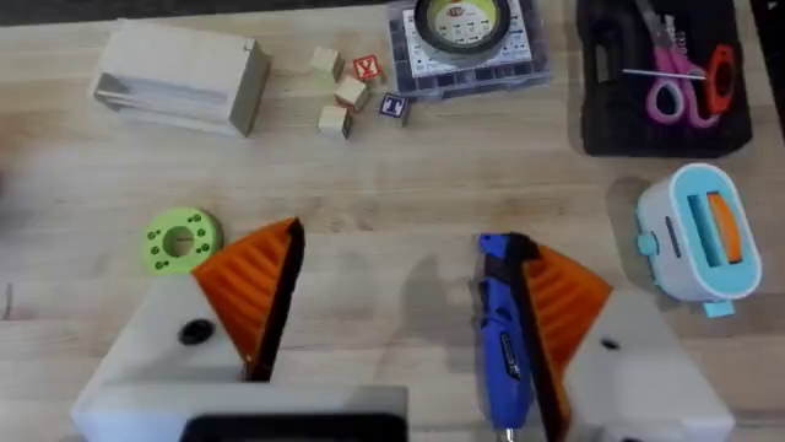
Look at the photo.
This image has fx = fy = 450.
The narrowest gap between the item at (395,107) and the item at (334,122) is 3.7 cm.
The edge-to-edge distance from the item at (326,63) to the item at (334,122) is 4.6 cm.
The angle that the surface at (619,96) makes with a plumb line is 80 deg.
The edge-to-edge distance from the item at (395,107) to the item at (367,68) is 2.9 cm.
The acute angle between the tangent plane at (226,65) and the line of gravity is 89 deg.
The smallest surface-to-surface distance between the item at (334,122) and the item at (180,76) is 8.9 cm.
